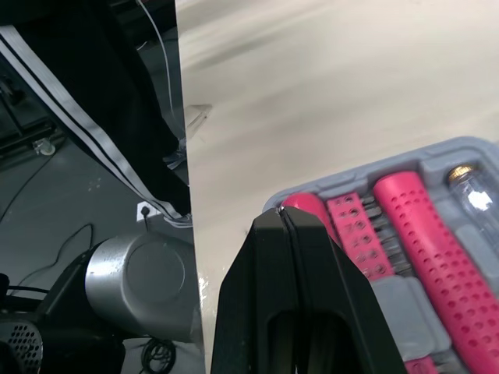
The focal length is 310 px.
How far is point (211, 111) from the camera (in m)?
0.267
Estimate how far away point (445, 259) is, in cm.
13.0
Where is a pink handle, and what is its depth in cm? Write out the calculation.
Position in the image: (465, 303)
Edges: (423, 284), (470, 260)
Span in the image = sqrt((470 - 423)^2 + (284 - 260)^2) = 53 px
Actual span ≈ 2.2 cm
Depth = focal length * actual span / span in the image = 310 * 2.2 / 53 = 12.9 cm
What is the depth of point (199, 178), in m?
0.225
